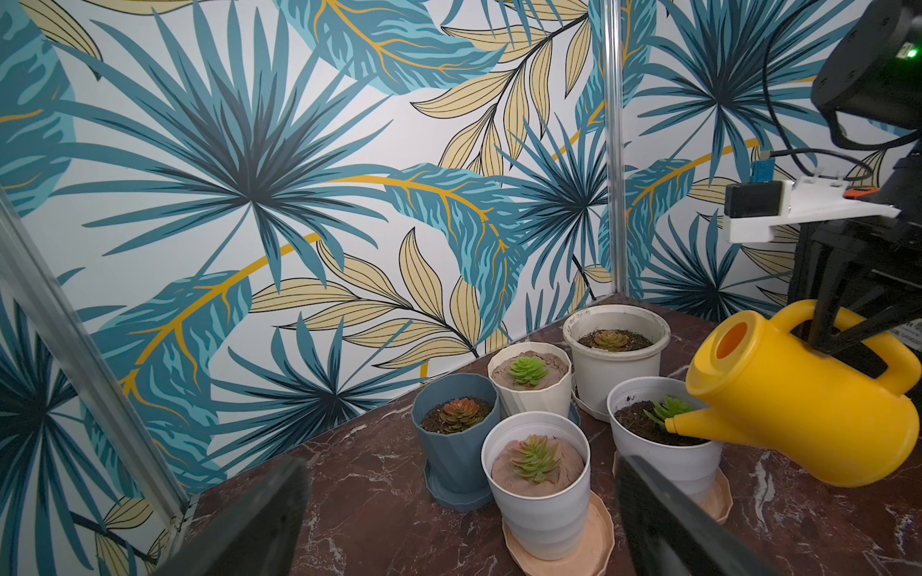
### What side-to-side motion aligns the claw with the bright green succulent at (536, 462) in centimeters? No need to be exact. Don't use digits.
Right nine centimetres.

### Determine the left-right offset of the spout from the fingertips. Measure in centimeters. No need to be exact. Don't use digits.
Right twenty-five centimetres.

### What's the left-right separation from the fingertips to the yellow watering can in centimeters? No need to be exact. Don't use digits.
Right twenty-seven centimetres.

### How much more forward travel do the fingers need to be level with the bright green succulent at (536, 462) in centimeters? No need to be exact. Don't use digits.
Twenty centimetres.

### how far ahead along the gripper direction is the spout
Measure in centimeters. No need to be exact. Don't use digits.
Eighteen centimetres.

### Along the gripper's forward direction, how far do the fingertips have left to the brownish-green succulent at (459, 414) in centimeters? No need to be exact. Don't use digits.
Thirty centimetres.

